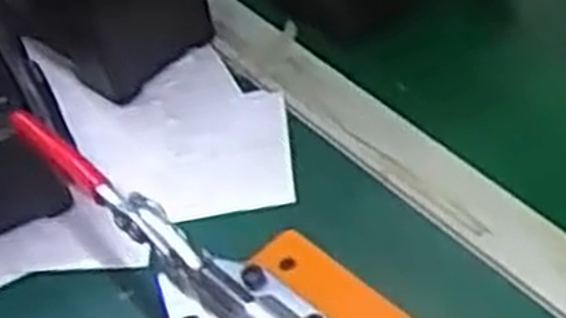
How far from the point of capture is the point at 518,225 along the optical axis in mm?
572

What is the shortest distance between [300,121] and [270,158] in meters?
0.046

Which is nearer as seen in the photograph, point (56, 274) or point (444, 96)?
point (56, 274)

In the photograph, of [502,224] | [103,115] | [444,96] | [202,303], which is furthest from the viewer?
[444,96]

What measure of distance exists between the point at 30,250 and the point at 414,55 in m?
0.283

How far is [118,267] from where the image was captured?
60.7 cm

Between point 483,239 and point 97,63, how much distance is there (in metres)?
0.268

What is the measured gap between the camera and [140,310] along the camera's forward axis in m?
0.588

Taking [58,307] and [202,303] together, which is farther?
[58,307]

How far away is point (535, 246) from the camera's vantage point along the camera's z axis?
0.562 metres

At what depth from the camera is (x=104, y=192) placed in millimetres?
499

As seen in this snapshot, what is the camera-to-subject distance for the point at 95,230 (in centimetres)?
62.7

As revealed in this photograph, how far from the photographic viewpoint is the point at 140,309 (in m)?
0.589

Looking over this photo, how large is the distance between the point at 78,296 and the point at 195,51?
185mm

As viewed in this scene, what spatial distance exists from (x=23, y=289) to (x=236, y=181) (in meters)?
0.127

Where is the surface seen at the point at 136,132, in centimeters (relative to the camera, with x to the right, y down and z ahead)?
(-8.7, -1.6, 66.7)

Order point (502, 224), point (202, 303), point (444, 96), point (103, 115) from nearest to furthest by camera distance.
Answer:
1. point (202, 303)
2. point (502, 224)
3. point (103, 115)
4. point (444, 96)

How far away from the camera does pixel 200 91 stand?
68.1 cm

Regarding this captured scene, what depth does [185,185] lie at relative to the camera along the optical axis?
635 mm

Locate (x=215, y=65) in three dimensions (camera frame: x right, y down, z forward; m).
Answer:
(-0.042, -0.060, 0.696)

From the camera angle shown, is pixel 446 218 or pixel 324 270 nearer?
pixel 324 270

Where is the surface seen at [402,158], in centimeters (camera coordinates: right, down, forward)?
(6.8, 0.0, 61.1)

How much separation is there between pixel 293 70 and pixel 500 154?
0.212m
